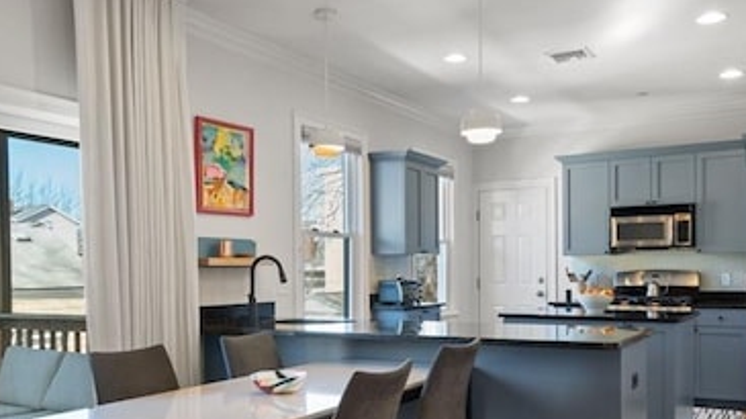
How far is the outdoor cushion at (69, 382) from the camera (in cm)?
393.2
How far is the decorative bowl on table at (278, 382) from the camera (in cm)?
293.0
